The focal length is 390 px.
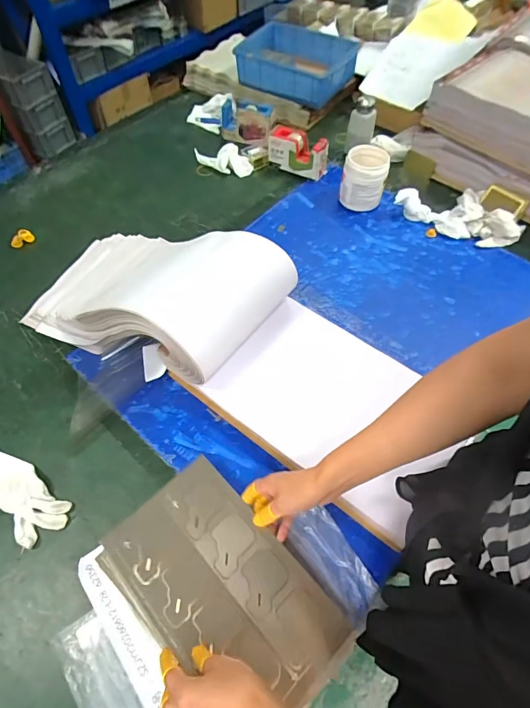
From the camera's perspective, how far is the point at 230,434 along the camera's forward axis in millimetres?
631

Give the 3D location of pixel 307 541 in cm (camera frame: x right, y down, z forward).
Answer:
(6.1, 27.0, 53.7)

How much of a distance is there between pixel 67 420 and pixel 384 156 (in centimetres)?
85.3

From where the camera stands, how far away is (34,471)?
0.577 meters

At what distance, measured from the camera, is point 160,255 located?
756 mm

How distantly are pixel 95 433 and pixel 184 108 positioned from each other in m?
0.958

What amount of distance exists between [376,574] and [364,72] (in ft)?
4.268

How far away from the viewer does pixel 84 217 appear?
90.8 centimetres

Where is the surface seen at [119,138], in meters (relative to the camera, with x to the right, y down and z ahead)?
(-0.376, -0.552, 1.041)

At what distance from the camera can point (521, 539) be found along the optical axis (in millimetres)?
269

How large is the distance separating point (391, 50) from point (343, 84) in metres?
0.166

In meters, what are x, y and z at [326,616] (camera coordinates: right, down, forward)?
(0.076, 0.326, 0.458)

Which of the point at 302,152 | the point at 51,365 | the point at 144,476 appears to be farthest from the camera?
the point at 302,152

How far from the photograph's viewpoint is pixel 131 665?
45.8 cm

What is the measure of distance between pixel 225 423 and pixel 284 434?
0.106 meters

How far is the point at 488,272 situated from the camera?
2.781 ft

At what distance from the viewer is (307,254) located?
0.855 metres

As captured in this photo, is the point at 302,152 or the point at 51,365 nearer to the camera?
the point at 51,365

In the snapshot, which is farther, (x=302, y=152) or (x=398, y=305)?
(x=302, y=152)

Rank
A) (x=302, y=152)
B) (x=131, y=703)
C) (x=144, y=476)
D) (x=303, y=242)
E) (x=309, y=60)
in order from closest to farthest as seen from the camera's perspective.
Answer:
1. (x=131, y=703)
2. (x=144, y=476)
3. (x=303, y=242)
4. (x=302, y=152)
5. (x=309, y=60)

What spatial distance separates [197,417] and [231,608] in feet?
0.941

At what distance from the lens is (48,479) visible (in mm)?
577

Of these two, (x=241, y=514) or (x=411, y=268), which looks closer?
(x=241, y=514)
